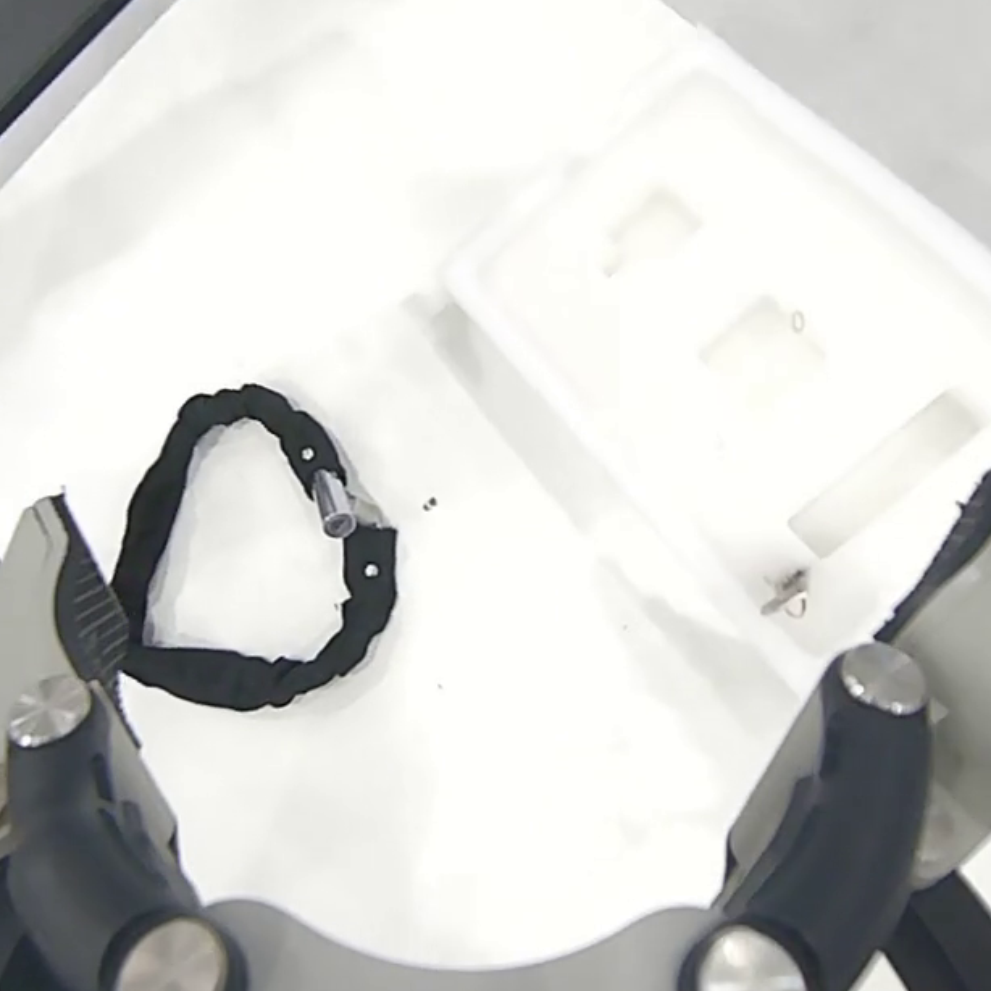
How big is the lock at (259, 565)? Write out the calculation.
True size ≈ 18.8 cm
Edges: (226, 709), (297, 407)
Size in the image = √((297 - 226)² + (709 - 407)²) = 310 px
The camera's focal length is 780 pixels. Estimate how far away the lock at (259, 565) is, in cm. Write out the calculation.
Distance = focal length × true size / size in the image = 780 × 18.8 / 310 = 47.3 cm
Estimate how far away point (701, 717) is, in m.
0.395
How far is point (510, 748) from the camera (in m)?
0.423
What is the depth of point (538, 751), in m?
0.418
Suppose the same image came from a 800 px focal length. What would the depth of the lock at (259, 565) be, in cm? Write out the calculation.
Distance = focal length × true size / size in the image = 800 × 18.8 / 310 = 48.5 cm
